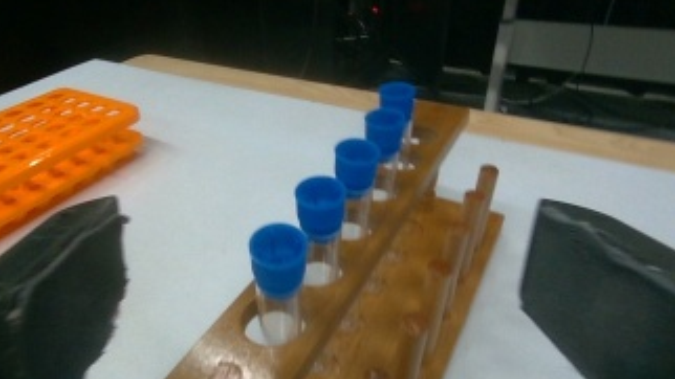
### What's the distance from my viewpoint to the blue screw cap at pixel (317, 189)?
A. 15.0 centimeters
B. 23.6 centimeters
A

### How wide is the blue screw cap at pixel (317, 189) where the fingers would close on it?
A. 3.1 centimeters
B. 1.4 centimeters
B

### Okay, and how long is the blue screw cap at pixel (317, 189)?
2.1 centimeters

